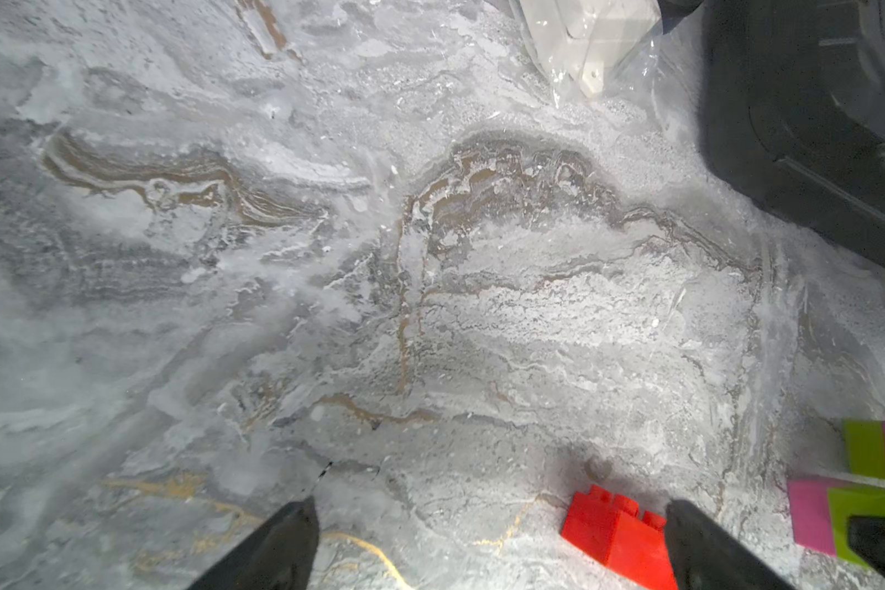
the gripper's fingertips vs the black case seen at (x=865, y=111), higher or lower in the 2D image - lower
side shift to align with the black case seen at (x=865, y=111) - 0.173 m right
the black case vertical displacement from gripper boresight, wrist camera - 0.089 m up
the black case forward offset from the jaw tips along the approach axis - 0.130 m
